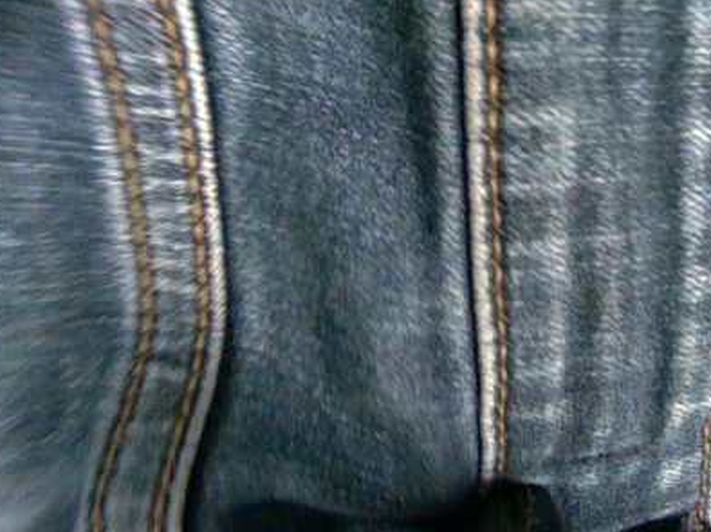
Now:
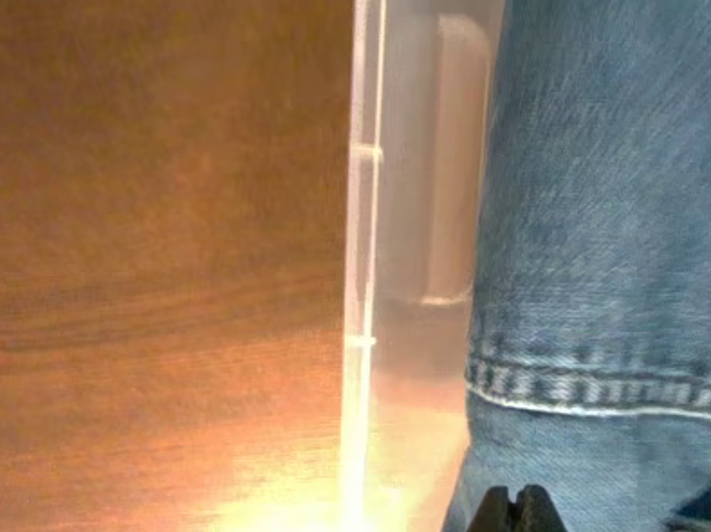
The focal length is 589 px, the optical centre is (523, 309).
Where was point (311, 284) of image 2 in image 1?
out of view
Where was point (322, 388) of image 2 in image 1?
out of view
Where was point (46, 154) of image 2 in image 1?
out of view
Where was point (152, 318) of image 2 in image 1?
out of view
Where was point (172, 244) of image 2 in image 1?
out of view
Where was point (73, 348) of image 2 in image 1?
out of view
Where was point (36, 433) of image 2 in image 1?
out of view
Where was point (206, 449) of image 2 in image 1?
out of view
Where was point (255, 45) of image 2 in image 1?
out of view
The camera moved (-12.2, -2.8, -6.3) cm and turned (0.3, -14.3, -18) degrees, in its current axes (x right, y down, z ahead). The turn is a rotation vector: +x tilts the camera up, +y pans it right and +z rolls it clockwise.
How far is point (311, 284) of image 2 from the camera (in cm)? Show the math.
Same point in image 1: out of view, so can't triangulate
Depth ≈ 30.8 cm
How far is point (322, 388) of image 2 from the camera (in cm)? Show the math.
Same point in image 1: out of view, so can't triangulate
Depth ≈ 31.5 cm
